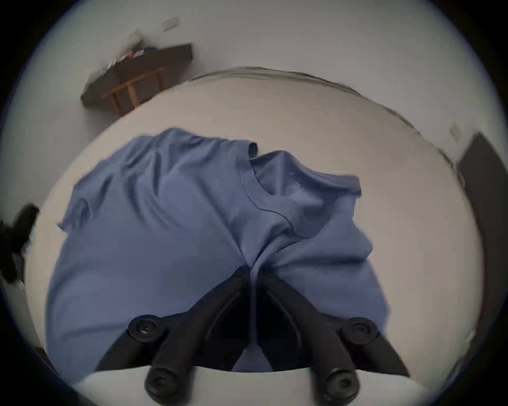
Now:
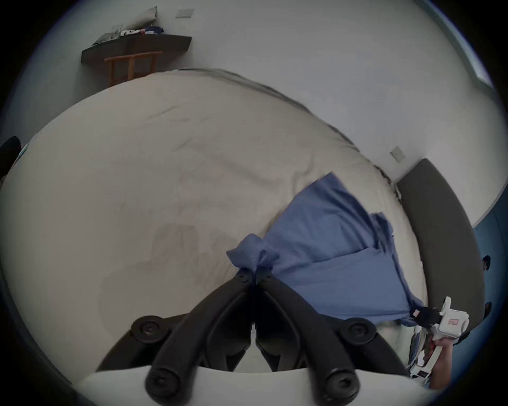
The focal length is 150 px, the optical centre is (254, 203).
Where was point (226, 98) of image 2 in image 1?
[270, 101]
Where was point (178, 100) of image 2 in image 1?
[201, 124]
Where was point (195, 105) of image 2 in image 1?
[231, 127]
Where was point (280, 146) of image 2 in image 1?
[381, 177]
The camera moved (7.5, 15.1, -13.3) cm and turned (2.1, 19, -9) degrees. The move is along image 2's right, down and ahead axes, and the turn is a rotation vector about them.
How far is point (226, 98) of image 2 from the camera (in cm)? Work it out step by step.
Match in image 1: (270, 101)
Lens distortion: too large to triangulate
Estimated depth ~ 47.4 cm
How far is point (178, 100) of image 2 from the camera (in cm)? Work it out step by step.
Match in image 1: (201, 124)
Lens distortion: too large to triangulate
Estimated depth ~ 35.0 cm
